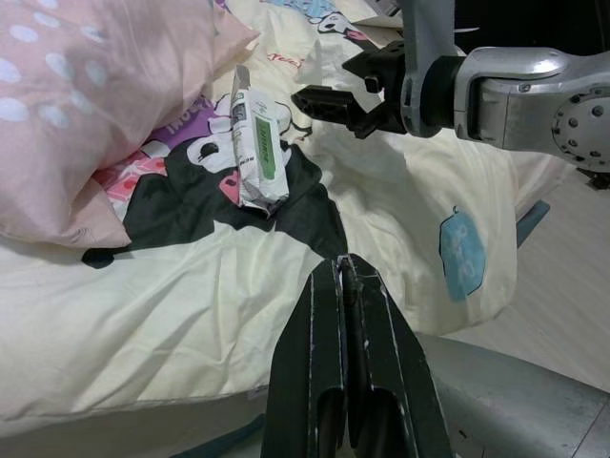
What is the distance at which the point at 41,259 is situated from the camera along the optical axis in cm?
21.6

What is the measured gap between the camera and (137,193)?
27.3cm

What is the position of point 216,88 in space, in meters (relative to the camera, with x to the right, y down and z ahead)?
(-0.096, -0.150, 0.402)

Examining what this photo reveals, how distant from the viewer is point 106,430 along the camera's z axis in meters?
0.227

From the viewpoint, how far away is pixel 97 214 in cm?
22.8

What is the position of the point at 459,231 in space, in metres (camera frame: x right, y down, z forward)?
(0.156, -0.002, 0.407)

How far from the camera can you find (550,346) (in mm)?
841

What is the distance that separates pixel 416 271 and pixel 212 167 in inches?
8.08

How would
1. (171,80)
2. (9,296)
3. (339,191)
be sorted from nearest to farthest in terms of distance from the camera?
(9,296)
(171,80)
(339,191)

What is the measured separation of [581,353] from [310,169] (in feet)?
2.681

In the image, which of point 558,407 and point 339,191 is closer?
point 558,407

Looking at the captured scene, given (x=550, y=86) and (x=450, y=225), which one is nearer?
(x=550, y=86)

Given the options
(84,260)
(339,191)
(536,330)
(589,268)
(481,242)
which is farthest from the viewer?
(589,268)

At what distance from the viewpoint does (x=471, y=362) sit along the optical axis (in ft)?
1.040

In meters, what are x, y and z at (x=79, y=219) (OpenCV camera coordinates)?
(-0.128, -0.007, 0.216)

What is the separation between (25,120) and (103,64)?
0.071m

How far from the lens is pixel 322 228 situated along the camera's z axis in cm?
30.9

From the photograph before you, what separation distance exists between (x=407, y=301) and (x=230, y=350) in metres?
0.172

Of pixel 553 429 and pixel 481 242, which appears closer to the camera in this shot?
pixel 553 429

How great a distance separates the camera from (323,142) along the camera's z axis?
39.3 cm

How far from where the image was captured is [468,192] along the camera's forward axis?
424mm

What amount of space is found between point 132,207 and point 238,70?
18.3 cm

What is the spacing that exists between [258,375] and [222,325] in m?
0.039
